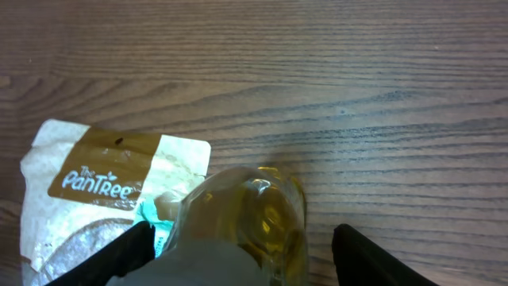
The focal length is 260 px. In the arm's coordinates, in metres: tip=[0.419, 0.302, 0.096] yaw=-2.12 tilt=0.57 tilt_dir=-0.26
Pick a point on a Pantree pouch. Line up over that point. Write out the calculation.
Pantree pouch: at (96, 170)
Spot straight below the gripper: (275, 203)
Error right in the picture ≈ -0.139 m
Error up in the picture ≈ 0.024 m
Picture right, in the arm's axes = (cos(yaw), sin(yaw)) = (cos(-2.12), sin(-2.12)) = (-0.522, -0.853)
Picture up, in the arm's axes = (-sin(yaw), cos(yaw)) = (0.853, -0.522)
Move = error right × picture right + error up × picture up = -0.139 × (-0.522, -0.853) + 0.024 × (0.853, -0.522) = (0.093, 0.106) m
Goal = tip + move = (0.419, 0.302) + (0.093, 0.106) = (0.512, 0.408) m
Length of the move = √(0.093² + 0.106²) = 0.141 m
Lined up before moving (within 0.02 m)? 0.141 ≥ 0.02, so no
